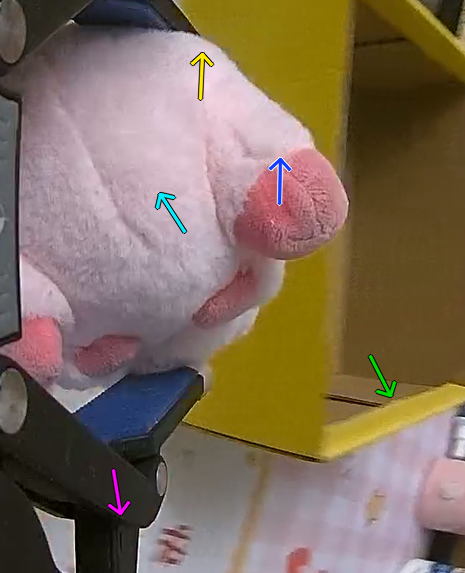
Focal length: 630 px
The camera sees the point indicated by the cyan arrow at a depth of 3.9 inches.
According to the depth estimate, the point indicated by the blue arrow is 4.2 inches from the camera.
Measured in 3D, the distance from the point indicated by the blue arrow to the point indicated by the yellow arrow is 0.9 inches.
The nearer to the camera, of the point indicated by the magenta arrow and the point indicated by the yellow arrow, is the point indicated by the magenta arrow.
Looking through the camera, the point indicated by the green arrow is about 16.2 inches away.
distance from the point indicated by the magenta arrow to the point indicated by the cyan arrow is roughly 1.9 inches
